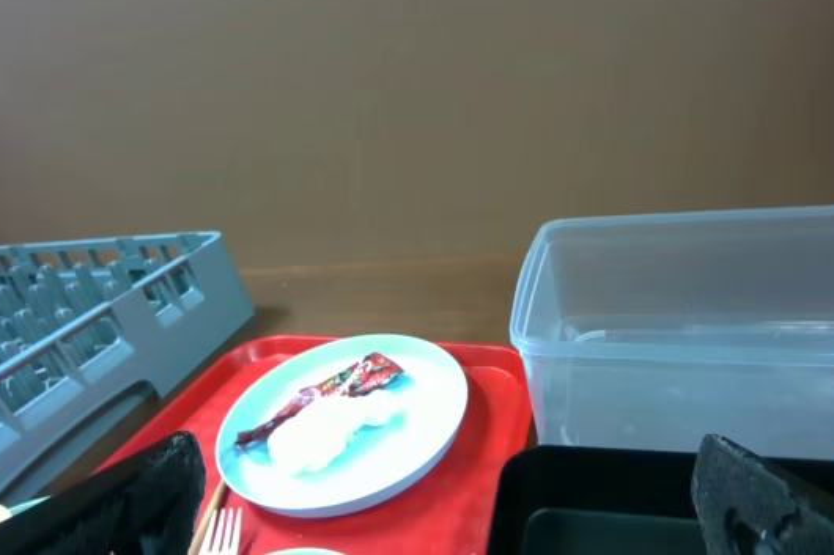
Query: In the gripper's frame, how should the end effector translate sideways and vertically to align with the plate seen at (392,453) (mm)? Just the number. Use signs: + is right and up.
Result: -39, -185
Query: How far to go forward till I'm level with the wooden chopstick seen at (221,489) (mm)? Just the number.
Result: 178
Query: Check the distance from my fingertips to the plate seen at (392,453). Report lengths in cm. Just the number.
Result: 26.8
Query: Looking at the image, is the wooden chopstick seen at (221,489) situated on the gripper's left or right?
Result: left
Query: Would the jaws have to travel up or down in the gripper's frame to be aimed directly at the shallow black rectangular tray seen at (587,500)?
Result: down
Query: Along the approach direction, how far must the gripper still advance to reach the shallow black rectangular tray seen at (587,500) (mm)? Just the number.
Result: 137
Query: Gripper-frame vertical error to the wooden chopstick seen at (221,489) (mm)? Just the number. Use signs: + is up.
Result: -206
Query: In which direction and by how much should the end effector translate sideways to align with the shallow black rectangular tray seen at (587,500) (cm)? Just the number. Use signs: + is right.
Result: 7.9
